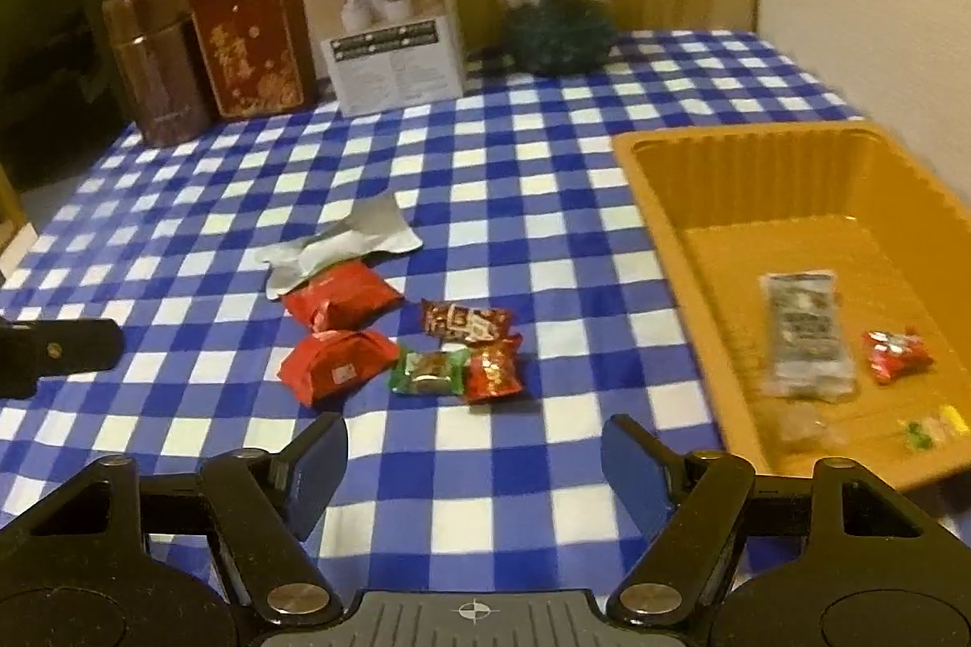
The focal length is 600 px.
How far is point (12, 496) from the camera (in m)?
0.28
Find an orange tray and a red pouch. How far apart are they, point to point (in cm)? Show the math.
Orange tray: pixel (736, 206), depth ~ 38.3 cm
Red pouch: pixel (343, 296), depth ~ 36.2 cm
Gap in the image plane ~ 26.7 cm
Depth gap = 38.3 - 36.2 = 2.1 cm
Distance = sqrt(gap in the image plane**2 + depth gap**2) = sqrt(26.7**2 + 2.1**2) = 26.8 cm
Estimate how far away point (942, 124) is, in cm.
37.5
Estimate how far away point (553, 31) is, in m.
0.58
